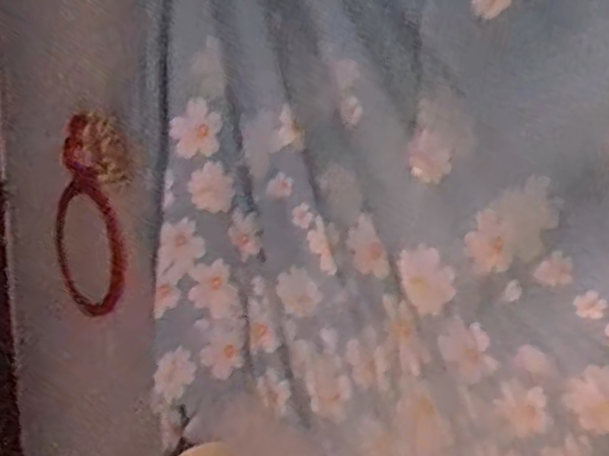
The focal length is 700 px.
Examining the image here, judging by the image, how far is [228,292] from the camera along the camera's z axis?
727mm

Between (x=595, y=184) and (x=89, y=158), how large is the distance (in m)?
0.648

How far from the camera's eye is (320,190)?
614 mm

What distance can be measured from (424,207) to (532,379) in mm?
147

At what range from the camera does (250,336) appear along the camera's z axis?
70.9cm

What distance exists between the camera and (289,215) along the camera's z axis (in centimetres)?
65.6

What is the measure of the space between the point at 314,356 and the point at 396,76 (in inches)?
10.35

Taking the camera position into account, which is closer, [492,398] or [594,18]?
[594,18]

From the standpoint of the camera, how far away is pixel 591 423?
46.7 centimetres

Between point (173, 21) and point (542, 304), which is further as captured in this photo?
point (173, 21)

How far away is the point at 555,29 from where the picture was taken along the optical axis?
1.467 ft

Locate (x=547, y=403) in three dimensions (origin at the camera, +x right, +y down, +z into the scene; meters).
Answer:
(0.170, 0.123, 0.485)

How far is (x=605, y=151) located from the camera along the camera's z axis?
0.423 metres

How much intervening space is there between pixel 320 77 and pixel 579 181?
0.245 metres

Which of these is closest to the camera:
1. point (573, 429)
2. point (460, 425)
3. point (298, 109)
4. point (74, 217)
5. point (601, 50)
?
point (601, 50)

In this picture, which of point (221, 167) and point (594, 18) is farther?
point (221, 167)

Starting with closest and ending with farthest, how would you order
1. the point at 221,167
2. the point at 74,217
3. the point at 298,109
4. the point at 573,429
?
1. the point at 573,429
2. the point at 298,109
3. the point at 221,167
4. the point at 74,217

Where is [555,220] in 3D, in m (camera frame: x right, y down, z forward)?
(0.164, -0.005, 0.454)

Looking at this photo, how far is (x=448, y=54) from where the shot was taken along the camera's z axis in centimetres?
50.5

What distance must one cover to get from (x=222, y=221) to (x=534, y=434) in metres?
0.369

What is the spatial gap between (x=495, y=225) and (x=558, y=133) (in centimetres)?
7.7

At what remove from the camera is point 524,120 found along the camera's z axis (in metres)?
0.472

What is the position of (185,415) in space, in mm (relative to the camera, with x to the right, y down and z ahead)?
(-130, 207, 776)
